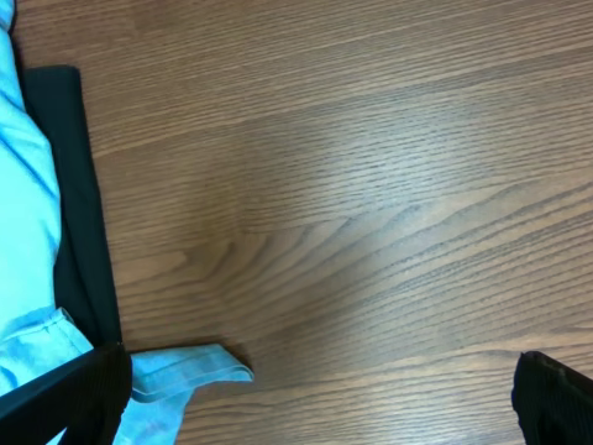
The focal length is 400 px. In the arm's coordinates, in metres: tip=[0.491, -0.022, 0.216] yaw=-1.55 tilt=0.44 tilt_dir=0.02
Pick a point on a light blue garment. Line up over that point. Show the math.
Light blue garment: pixel (4, 338)
Where the gripper would land: (323, 262)
Gap right in the picture ≈ -0.235 m
Gap up in the picture ≈ -0.057 m
Picture right, in the arm's axes = (cos(yaw), sin(yaw)) = (cos(-1.55), sin(-1.55)) = (0.021, -1.000)
Picture up, in the arm's axes = (-sin(yaw), cos(yaw)) = (1.000, 0.021)
Move = gap right × picture right + gap up × picture up = -0.235 × (0.021, -1.000) + (-0.057) × (1.000, 0.021) = (-0.062, 0.234) m
Target = tip + move = (0.491, -0.022) + (-0.062, 0.234) = (0.429, 0.212) m
Distance to move = √((-0.062)² + 0.234²) = 0.242 m
Already lined up (within 0.02 m)? 0.242 ≥ 0.02, so no
